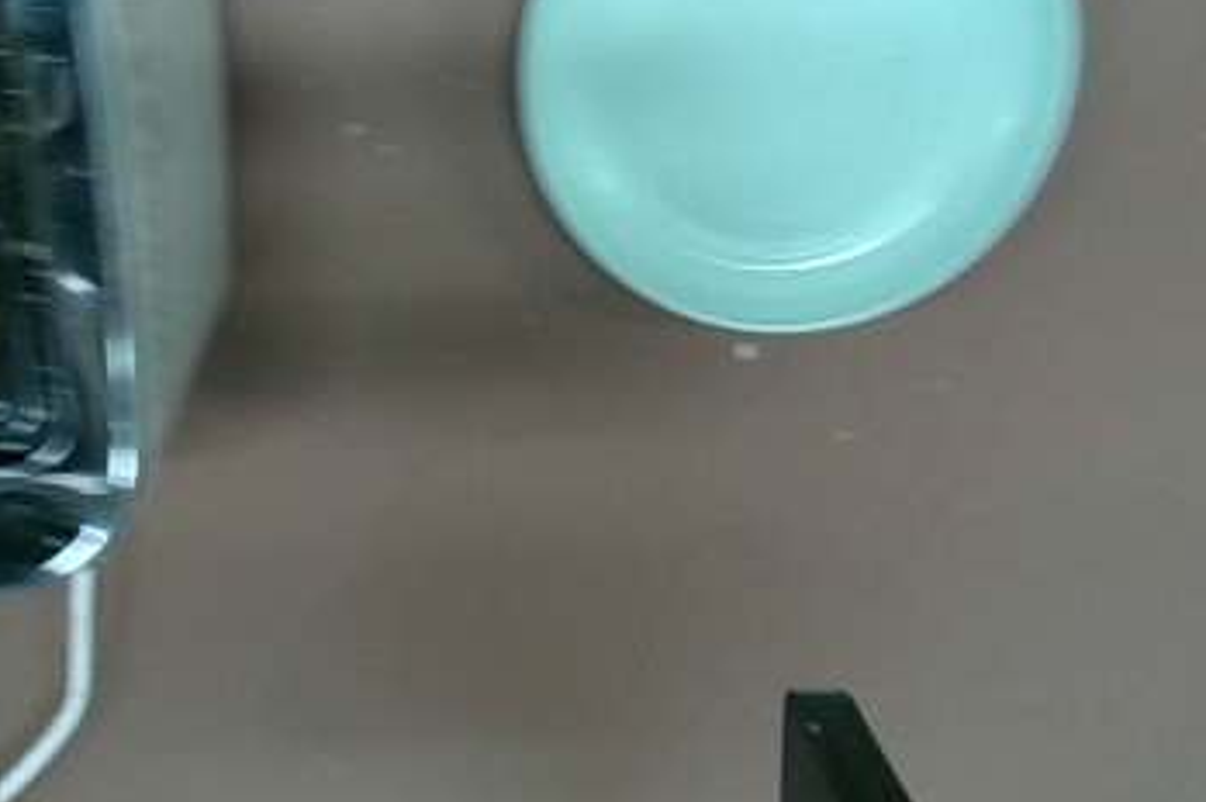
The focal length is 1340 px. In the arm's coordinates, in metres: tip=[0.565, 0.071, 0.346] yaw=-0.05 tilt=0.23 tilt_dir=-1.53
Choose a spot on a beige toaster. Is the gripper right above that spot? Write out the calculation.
Beige toaster: at (136, 60)
Where the gripper would land: (429, 90)
Error right in the picture ≈ -0.073 m
Error up in the picture ≈ 0.042 m
Picture right, in the arm's axes = (cos(yaw), sin(yaw)) = (cos(-0.05), sin(-0.05)) = (0.999, -0.050)
Picture up, in the arm's axes = (-sin(yaw), cos(yaw)) = (0.050, 0.999)
Move = error right * picture right + error up * picture up = -0.073 * (0.999, -0.050) + 0.042 * (0.050, 0.999) = (-0.071, 0.046) m
New position = tip + move = (0.565, 0.071) + (-0.071, 0.046) = (0.494, 0.117) m
Distance to move = sqrt((-0.071)^2 + 0.046^2) = 0.085 m
Lined up (within 0.02 m)? 0.085 >= 0.02, so no
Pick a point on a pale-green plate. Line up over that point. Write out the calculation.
Pale-green plate: at (803, 53)
Where the gripper would land: (429, 90)
Error right in the picture ≈ 0.139 m
Error up in the picture ≈ 0.012 m
Picture right, in the arm's axes = (cos(yaw), sin(yaw)) = (cos(-0.05), sin(-0.05)) = (0.999, -0.050)
Picture up, in the arm's axes = (-sin(yaw), cos(yaw)) = (0.050, 0.999)
Move = error right * picture right + error up * picture up = 0.139 * (0.999, -0.050) + 0.012 * (0.050, 0.999) = (0.139, 0.005) m
New position = tip + move = (0.565, 0.071) + (0.139, 0.005) = (0.704, 0.076) m
Distance to move = sqrt(0.139^2 + 0.005^2) = 0.139 m
Already lined up (within 0.02 m)? 0.139 >= 0.02, so no
